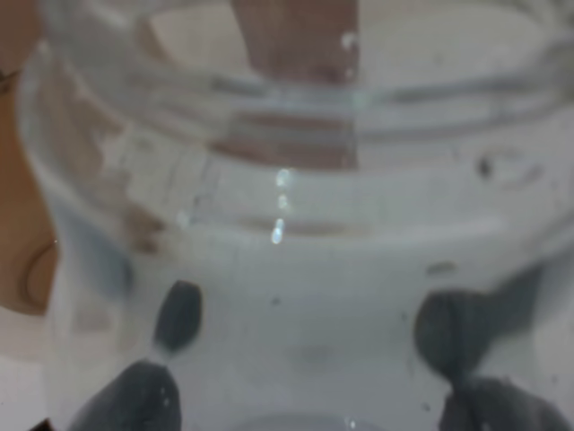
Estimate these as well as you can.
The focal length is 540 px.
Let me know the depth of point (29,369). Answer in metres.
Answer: It's 0.184 metres away.
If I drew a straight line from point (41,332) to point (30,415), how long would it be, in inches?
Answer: The distance is about 1.2 inches.
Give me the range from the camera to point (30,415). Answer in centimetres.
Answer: Around 17.2 centimetres.
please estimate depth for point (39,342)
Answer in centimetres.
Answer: It's 19.1 centimetres away.
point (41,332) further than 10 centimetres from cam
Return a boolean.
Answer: true
